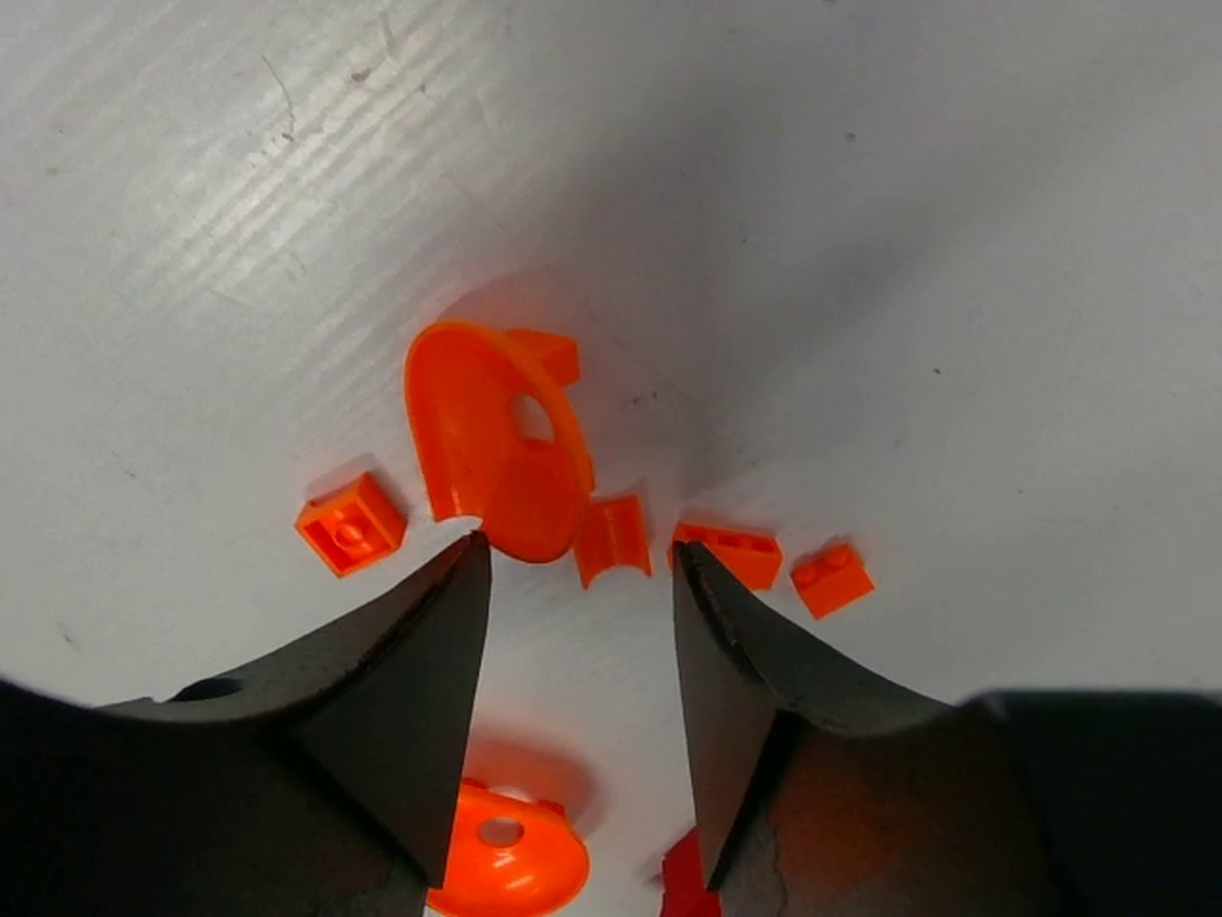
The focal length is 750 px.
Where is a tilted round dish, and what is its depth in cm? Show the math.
Location: (476, 430)
Opposite edges: (484, 325), (516, 557)
Apparent size = √((516 - 484)² + (557 - 325)²) = 234 px
Physical size ≈ 4.5 cm
Distance from the camera = focal length × physical size / apparent size = 750 × 4.5 / 234 = 14.4 cm
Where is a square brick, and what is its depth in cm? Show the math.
Location: (352, 524)
Opposite edges: (312, 547), (396, 502)
Apparent size = √((396 - 312)² + (547 - 502)²) = 95 px
Physical size ≈ 1.9 cm
Distance from the camera = focal length × physical size / apparent size = 750 × 1.9 / 95 = 15.0 cm
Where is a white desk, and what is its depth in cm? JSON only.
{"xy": [957, 230], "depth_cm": 14.0}
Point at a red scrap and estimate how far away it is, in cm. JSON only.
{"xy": [684, 883], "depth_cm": 21.2}
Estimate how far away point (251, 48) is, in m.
0.12
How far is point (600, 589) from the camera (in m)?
0.17
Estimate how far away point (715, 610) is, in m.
0.10
